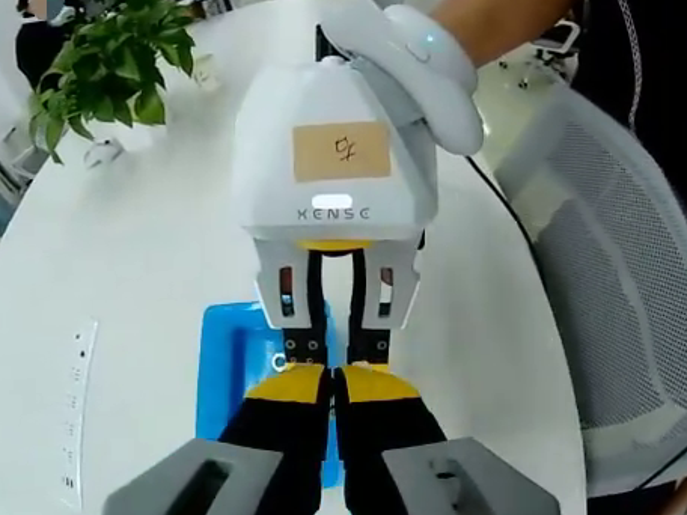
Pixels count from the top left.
Pixel (193,286) is at a depth of 14.3 inches.
Pixel (558,145) appears at a camera distance of 12.2 inches.
The camera sees pixel (570,338) at a depth of 11.8 inches.
